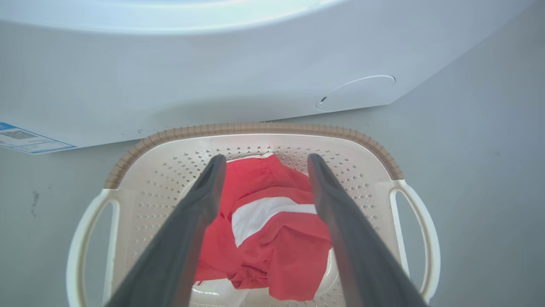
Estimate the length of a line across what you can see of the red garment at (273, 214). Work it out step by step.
Actual span ≈ 14.8 cm
Endpoints: (257, 288), (284, 166)
Span in the image = √((284 - 257)² + (288 - 166)²) = 125 px
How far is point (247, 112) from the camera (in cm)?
30.3
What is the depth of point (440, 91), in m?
0.445
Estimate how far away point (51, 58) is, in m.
0.154
